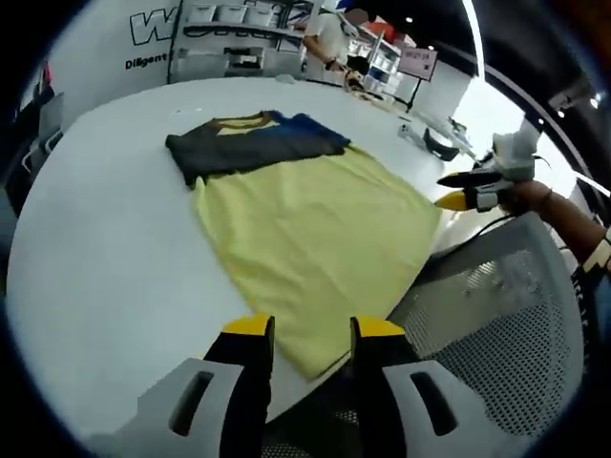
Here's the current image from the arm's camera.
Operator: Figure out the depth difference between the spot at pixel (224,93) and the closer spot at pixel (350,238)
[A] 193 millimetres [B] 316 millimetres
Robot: [B]
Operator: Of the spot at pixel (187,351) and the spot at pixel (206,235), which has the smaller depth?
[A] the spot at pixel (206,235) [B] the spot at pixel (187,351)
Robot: [B]
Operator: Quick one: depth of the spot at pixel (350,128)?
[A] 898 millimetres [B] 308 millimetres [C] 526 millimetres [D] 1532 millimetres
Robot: [C]
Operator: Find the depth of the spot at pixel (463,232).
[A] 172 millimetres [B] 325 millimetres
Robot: [B]
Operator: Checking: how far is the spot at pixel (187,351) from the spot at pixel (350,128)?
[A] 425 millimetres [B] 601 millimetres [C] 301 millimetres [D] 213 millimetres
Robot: [B]
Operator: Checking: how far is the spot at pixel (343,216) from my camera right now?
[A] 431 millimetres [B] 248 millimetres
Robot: [B]
